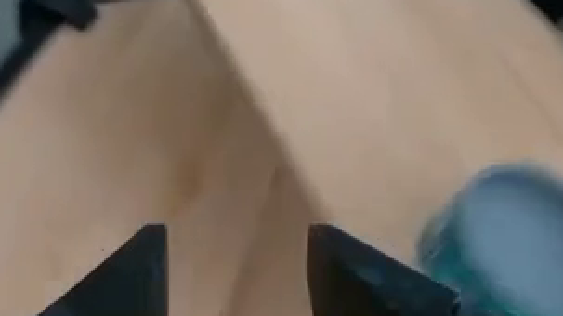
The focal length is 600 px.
| deeper of the surface at [45, 26] and the surface at [491, 145] | the surface at [45, 26] |
| deeper of the surface at [446, 125] and the surface at [220, 190] | the surface at [220, 190] |
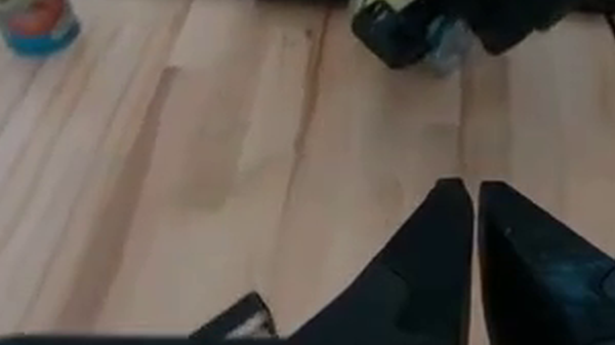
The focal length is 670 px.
| deeper of the surface at [458, 15] and the surface at [19, 35] | the surface at [19, 35] |
| deeper of the surface at [181, 327] and the surface at [283, 107] | the surface at [283, 107] |
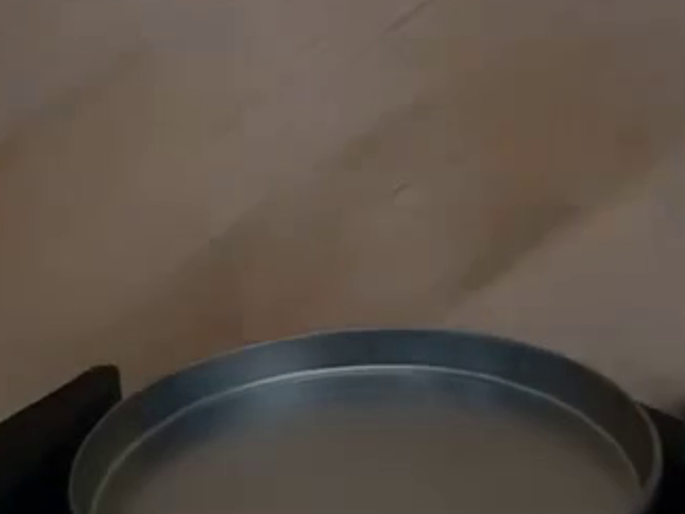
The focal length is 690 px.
| deeper of the surface at [60, 204] and the surface at [476, 510] | the surface at [60, 204] |
| deeper of the surface at [406, 235] and the surface at [326, 491] | the surface at [406, 235] |
